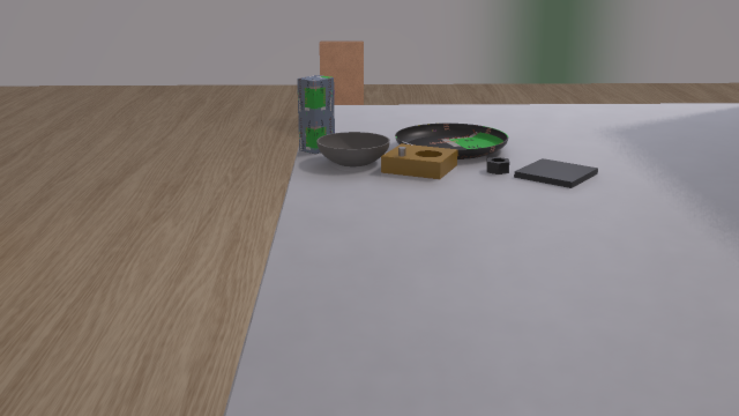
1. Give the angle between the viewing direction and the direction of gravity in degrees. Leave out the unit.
72
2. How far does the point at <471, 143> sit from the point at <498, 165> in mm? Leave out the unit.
135
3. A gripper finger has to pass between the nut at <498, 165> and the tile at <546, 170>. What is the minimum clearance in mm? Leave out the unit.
13
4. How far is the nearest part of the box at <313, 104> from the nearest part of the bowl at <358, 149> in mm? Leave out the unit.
17
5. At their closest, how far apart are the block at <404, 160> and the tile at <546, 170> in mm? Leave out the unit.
75
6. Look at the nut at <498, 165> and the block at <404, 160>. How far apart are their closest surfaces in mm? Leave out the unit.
37
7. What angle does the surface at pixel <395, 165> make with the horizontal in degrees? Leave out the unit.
90
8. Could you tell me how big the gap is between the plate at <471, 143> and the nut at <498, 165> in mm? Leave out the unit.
30
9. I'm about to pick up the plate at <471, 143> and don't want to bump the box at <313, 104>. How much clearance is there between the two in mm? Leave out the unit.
78
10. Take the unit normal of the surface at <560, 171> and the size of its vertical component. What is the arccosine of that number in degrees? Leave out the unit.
0
